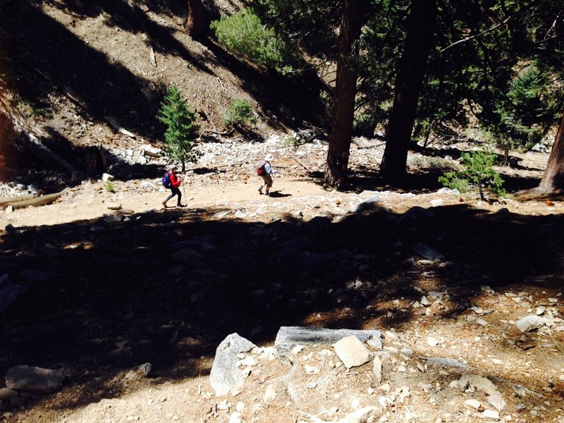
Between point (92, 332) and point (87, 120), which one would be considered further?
point (87, 120)

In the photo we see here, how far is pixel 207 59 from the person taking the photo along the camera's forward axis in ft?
82.2

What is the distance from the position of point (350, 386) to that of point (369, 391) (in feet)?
0.49

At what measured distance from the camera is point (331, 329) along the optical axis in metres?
3.71

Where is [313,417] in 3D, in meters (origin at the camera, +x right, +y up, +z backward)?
(0.22, -1.45, -2.78)

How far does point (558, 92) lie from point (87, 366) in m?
17.7

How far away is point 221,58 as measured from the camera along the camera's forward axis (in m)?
25.9

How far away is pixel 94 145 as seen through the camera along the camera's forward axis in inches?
635

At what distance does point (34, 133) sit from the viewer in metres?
16.1

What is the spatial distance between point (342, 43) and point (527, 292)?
9.73 m

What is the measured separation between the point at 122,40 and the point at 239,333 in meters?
23.1

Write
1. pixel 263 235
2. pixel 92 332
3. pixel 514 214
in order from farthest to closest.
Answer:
pixel 263 235 > pixel 514 214 > pixel 92 332

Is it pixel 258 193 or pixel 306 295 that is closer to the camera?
pixel 306 295

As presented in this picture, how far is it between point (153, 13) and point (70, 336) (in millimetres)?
25752

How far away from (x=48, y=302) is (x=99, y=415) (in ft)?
8.57

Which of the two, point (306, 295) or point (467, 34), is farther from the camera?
point (467, 34)

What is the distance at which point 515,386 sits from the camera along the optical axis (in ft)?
9.04

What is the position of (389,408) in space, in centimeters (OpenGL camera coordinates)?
(75, -137, -274)

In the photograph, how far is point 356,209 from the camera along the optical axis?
812 cm

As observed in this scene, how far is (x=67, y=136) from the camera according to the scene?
686 inches

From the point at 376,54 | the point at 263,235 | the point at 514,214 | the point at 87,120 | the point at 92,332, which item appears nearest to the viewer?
the point at 92,332

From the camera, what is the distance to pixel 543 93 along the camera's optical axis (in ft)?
53.3

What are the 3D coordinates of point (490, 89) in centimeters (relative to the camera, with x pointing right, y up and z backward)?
(961, 561, -1827)
